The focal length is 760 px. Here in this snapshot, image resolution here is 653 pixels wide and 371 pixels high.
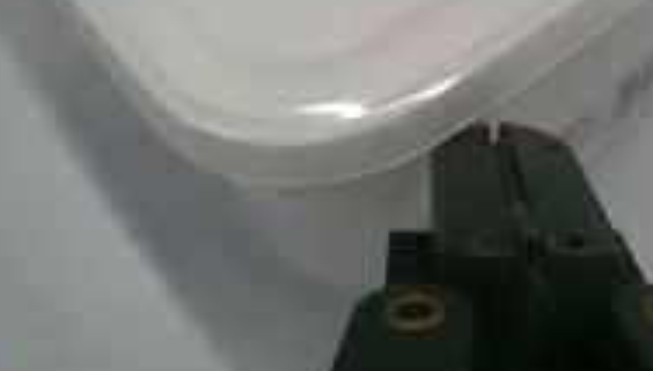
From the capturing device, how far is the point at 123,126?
0.189 m

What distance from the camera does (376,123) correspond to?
0.085 metres

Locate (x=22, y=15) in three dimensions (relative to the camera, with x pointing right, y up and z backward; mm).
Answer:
(-81, 46, -214)

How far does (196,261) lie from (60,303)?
0.098ft

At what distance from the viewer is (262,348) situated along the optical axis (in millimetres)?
155

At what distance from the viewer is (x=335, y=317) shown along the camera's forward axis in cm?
15.4

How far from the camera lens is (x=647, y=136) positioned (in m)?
0.154

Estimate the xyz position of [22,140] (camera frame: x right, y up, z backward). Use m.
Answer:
(-0.073, 0.011, -0.194)

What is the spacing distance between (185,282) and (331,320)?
0.110 feet

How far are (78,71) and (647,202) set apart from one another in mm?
142

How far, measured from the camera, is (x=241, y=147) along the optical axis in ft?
0.285

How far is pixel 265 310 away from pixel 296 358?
0.013 metres

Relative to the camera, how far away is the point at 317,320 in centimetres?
15.5

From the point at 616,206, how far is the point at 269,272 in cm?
7.3

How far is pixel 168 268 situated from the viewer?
169mm

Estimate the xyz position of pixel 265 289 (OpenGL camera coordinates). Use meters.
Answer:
(-0.012, -0.021, -0.161)

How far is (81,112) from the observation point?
194 mm
